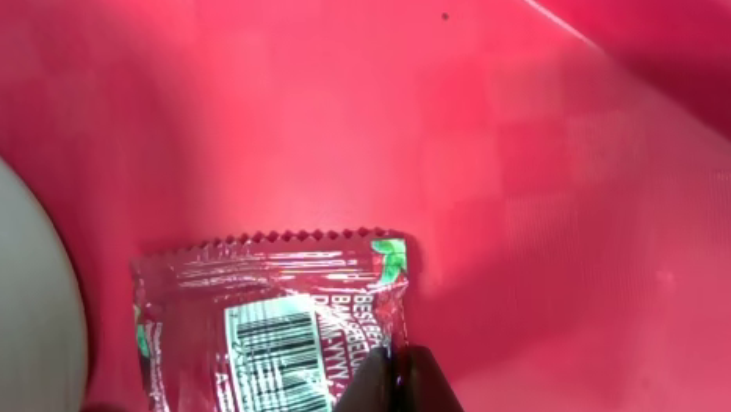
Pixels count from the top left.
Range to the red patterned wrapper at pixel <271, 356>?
About 10.3 centimeters.
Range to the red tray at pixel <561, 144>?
About 8.3 centimeters.
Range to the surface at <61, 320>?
About 10.4 centimeters.
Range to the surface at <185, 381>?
About 11.0 centimeters.
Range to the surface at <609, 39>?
About 7.7 centimeters.
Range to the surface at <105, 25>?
About 10.0 centimeters.
